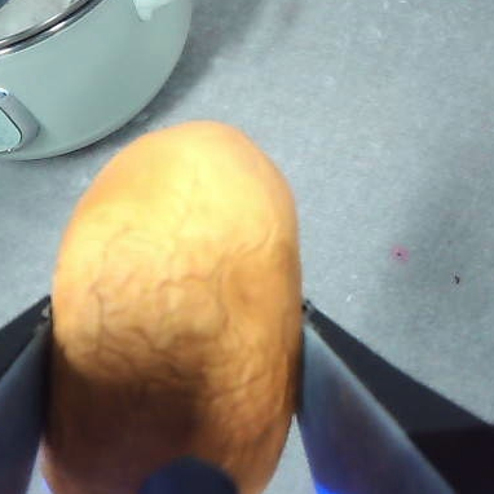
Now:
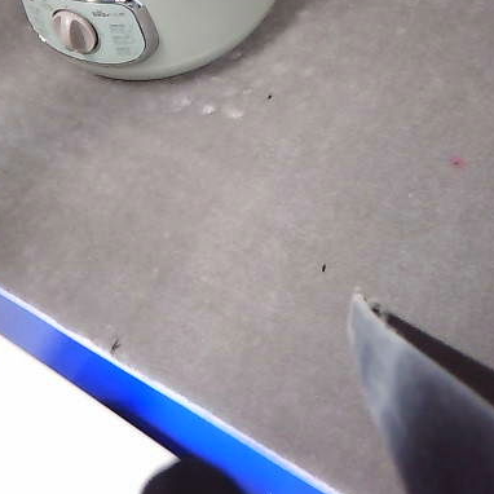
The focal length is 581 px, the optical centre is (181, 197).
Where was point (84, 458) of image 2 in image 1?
out of view
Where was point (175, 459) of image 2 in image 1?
out of view
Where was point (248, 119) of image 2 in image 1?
hidden
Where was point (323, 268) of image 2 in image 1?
hidden
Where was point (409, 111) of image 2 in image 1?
[343, 187]
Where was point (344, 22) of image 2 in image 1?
[265, 71]
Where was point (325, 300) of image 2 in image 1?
hidden
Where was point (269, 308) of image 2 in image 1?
hidden
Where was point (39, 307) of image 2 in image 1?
out of view
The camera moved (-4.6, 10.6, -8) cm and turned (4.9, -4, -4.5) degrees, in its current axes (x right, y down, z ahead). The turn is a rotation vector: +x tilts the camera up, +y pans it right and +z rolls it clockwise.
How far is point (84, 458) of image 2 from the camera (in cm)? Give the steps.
Same point in image 1: out of view, so can't triangulate
Depth by eye ≈ 39.3 cm
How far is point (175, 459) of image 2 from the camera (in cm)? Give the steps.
Same point in image 1: out of view, so can't triangulate
Depth by eye ≈ 38.3 cm
